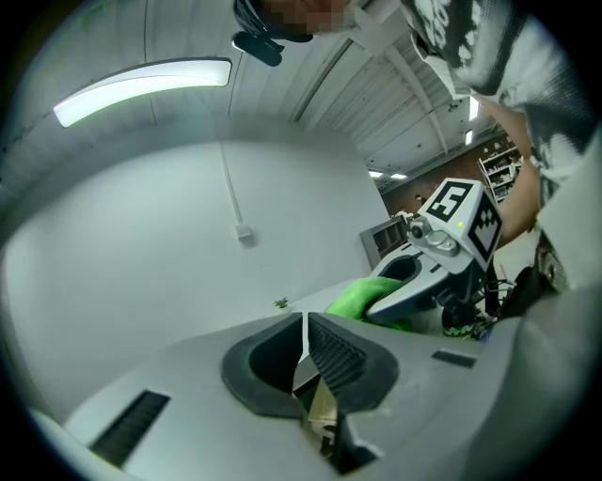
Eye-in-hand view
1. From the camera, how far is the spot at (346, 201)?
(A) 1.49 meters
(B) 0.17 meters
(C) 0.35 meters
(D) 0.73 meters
(A)
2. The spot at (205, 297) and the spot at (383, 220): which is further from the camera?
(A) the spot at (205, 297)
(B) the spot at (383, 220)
(B)
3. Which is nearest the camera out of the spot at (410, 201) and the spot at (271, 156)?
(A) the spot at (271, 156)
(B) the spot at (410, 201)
(A)
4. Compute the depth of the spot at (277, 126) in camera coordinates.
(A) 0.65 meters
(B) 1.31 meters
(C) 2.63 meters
(B)
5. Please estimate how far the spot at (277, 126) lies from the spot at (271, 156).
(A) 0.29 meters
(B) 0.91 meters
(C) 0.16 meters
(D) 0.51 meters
(D)
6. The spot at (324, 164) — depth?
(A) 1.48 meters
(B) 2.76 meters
(A)
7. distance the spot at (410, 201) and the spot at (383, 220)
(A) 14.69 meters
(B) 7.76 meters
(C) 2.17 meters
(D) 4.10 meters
(D)
